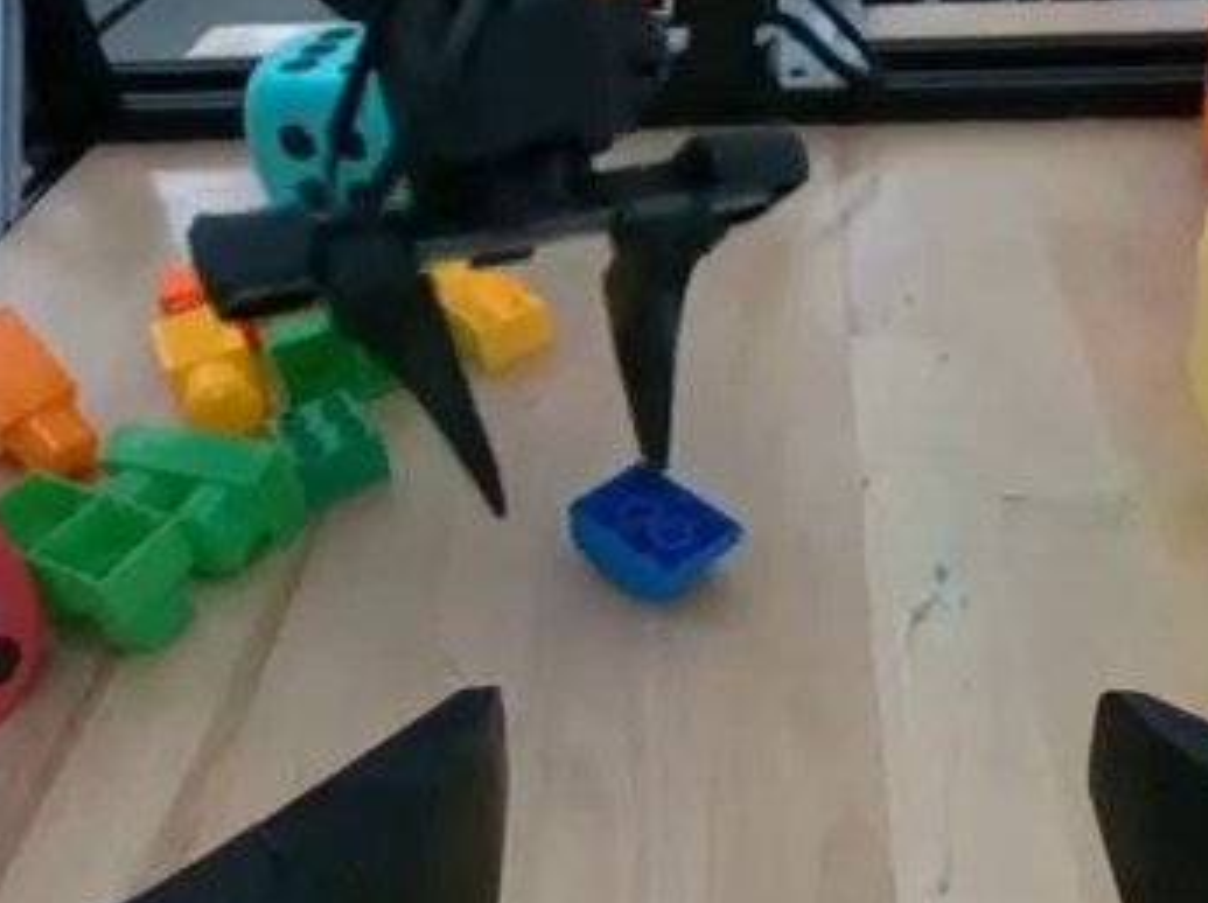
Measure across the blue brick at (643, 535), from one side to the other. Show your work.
Actual size ≈ 3.7 cm
Edges: (604, 575), (688, 491)
Size in the image = √((688 − 604)² + (575 − 491)²) = 119 px
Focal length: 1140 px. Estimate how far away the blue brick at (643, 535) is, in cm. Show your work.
Depth = focal length × actual size / size in the image = 1140 × 3.7 / 119 = 35.4 cm
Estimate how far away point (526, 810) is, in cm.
30.3
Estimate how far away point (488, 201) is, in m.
0.318
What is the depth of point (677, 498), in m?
0.358
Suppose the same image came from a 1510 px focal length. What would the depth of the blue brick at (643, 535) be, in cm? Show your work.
Depth = focal length × actual size / size in the image = 1510 × 3.7 / 119 = 46.9 cm
